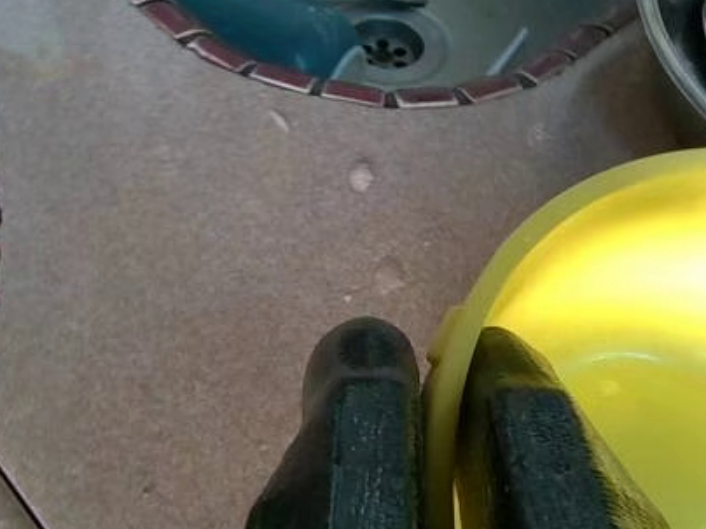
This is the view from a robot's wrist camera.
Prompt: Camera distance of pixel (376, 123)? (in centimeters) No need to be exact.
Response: 20 centimeters.

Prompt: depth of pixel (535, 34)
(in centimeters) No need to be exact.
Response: 49 centimeters.

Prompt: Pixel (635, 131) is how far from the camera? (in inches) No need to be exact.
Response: 8 inches.

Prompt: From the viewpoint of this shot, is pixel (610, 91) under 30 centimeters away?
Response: Yes.

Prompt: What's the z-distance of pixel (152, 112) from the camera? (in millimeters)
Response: 191 millimeters.

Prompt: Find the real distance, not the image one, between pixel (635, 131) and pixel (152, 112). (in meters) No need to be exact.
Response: 0.14 meters.

